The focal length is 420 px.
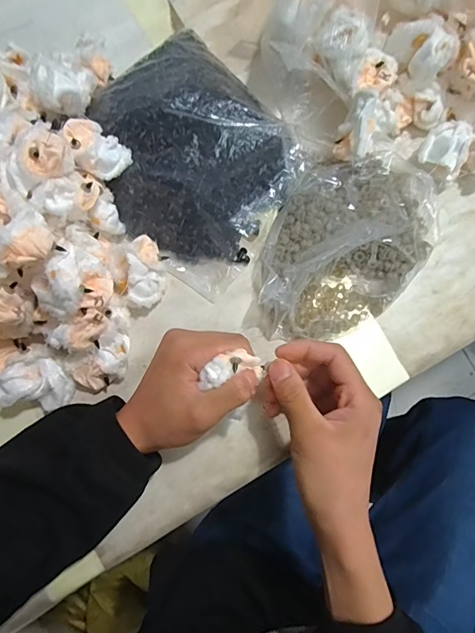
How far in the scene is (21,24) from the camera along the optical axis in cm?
47.1

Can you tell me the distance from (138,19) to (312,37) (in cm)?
21.2

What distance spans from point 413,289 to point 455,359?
818 mm

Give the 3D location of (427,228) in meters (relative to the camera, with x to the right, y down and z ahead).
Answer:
(0.177, -0.082, 0.393)

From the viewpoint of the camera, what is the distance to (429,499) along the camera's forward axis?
0.494 metres

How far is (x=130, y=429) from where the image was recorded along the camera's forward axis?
12.57 inches

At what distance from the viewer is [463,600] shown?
1.428 ft

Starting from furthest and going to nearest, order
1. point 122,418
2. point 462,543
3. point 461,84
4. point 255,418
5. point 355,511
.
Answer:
point 462,543
point 461,84
point 255,418
point 122,418
point 355,511

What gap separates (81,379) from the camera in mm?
364

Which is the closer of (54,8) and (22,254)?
(22,254)

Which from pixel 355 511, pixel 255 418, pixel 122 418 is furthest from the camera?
pixel 255 418

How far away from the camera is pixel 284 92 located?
0.408 m

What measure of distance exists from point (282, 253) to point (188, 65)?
0.684ft

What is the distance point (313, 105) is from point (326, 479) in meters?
0.355

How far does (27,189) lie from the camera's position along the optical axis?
331 millimetres

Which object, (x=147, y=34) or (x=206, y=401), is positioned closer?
(x=206, y=401)

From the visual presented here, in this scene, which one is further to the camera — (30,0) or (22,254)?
(30,0)

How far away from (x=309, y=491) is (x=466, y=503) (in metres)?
0.300

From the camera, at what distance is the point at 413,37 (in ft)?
1.250

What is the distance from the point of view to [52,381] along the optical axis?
1.175 feet

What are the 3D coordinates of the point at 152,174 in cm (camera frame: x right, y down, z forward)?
(-7.9, -13.3, 39.3)

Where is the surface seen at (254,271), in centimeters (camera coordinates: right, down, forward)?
(1.6, -4.3, 40.2)

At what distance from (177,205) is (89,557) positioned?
311mm
